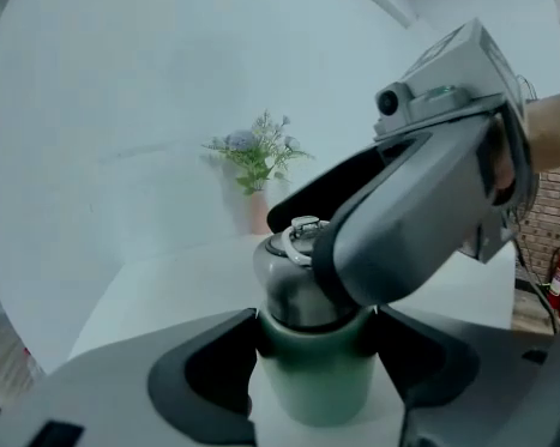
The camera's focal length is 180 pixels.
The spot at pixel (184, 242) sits 49.3cm from the camera.
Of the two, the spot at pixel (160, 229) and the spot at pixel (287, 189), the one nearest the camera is the spot at pixel (160, 229).
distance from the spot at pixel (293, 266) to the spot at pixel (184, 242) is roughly 49.9cm
